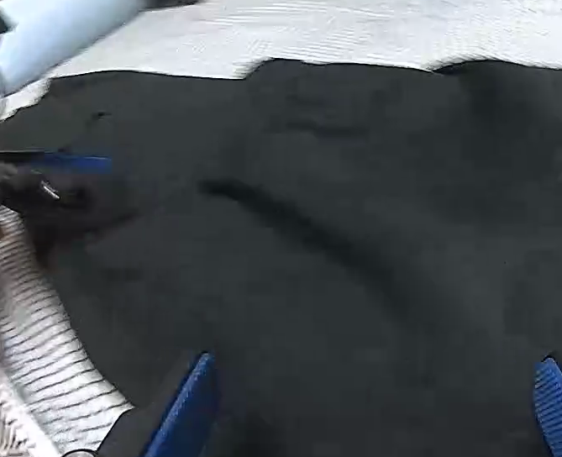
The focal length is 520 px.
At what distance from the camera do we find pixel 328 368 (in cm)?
16.1

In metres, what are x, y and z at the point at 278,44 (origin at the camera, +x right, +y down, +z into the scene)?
(-0.006, -0.169, 0.459)

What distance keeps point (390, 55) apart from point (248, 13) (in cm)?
28.8

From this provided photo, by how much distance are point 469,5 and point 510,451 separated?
0.38 m

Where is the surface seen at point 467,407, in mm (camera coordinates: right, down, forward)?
(52, 52, 135)

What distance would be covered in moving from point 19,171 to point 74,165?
37 mm

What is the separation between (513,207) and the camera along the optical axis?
0.602 feet

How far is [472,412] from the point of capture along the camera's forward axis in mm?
134

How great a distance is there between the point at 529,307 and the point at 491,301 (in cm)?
1.3

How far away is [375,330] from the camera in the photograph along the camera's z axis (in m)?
0.17

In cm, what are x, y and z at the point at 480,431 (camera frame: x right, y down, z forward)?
(5.4, 5.7, 12.9)

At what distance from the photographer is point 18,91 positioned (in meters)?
0.73

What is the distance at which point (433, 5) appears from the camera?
1.342 feet

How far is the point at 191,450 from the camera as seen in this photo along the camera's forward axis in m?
0.10

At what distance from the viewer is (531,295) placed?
0.502ft

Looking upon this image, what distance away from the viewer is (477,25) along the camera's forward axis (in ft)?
1.15
